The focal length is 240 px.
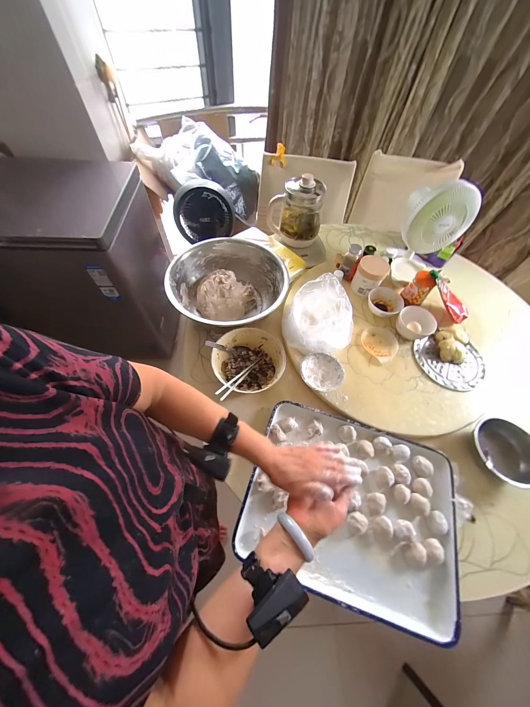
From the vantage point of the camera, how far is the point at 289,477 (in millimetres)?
384

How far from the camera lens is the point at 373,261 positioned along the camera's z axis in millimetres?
835

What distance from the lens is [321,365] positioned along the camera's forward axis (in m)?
0.71

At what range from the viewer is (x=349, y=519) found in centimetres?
54.5

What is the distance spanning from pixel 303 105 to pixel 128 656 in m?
2.08

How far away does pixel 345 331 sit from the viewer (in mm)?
655

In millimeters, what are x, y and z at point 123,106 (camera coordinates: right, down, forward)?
(-733, -1278, 1262)

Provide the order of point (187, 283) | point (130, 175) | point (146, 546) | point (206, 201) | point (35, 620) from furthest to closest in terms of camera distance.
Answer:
point (130, 175), point (206, 201), point (187, 283), point (146, 546), point (35, 620)

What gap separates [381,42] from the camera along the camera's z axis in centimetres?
122.1

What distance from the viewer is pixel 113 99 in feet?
3.62

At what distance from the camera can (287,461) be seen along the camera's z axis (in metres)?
0.40

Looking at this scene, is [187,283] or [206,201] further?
[206,201]

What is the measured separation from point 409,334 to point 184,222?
0.97 metres

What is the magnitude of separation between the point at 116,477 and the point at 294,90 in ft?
6.49

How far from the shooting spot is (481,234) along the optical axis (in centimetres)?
157.7

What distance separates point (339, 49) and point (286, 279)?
4.848ft

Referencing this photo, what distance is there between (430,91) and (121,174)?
63.22 inches

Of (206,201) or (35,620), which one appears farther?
(206,201)

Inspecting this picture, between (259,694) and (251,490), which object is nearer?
(251,490)

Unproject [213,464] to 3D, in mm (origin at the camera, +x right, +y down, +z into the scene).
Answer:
(-82, 176, 389)

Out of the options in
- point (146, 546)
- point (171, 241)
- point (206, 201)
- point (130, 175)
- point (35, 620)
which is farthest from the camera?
point (171, 241)

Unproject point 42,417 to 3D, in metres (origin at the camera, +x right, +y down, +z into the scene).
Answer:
(-0.183, 0.052, 0.201)

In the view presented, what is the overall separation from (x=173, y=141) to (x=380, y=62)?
3.815 ft
